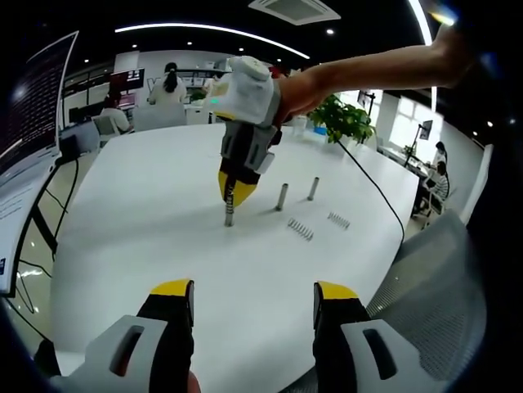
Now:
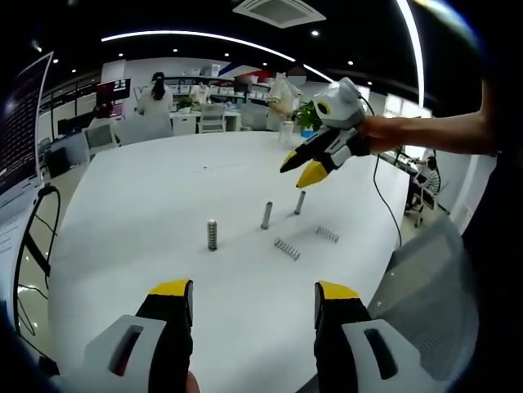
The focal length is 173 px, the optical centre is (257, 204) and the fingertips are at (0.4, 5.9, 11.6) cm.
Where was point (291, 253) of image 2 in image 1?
[305, 233]
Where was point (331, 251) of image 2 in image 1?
[342, 237]
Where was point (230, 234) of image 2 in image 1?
[245, 213]
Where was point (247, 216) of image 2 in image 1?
[261, 199]
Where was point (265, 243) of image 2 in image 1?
[279, 224]
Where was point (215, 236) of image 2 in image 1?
[232, 212]
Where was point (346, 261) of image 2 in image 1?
[355, 247]
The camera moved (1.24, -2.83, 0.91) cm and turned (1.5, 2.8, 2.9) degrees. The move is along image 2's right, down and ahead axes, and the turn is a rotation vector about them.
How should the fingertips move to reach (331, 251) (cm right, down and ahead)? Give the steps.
In image 1: (342, 237)
Lens distortion: too large to triangulate
Estimated depth ≈ 31.1 cm
Right of the camera ≈ 14.6 cm
Down from the camera ≈ 9.3 cm
Offset = (right, down, depth) - fingertips = (14.6, 9.3, 31.1) - (0.4, 5.9, 11.6) = (14.2, 3.4, 19.5) cm
Is that point where the fingertips would close? no
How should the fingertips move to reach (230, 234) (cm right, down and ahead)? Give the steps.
In image 1: (245, 213)
Lens distortion: small
Corrected for the turn = (245, 213) rotated by (-1.5, -2.8, -2.9) degrees = (237, 218)
Parallax in y = 218 - 234 = -16 px
Pixels from centre = 218 - 204 = 14 px
Depth = (focal length * move down - pixels from centre * move ahead) / parallax = (173 * (-2.83) - 14 * 0.91) / (-16) = (-489.59 - 12.74) / (-16) = -502.33 / (-16) = 31.4 cm
Right of the camera ≈ -5.1 cm
Down from the camera ≈ 5.6 cm
Offset = (right, down, depth) - fingertips = (-5.1, 5.6, 31.4) - (0.4, 5.9, 11.6) = (-5.5, -0.3, 19.8) cm
Is that point where the fingertips would close? no
